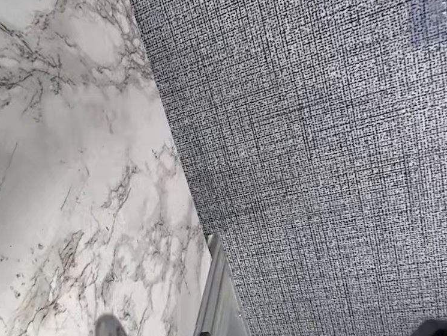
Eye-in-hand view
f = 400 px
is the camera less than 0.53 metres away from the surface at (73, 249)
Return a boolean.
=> true
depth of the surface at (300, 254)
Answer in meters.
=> Looks like 0.71 metres.
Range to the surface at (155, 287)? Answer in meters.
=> The depth is 0.41 metres.
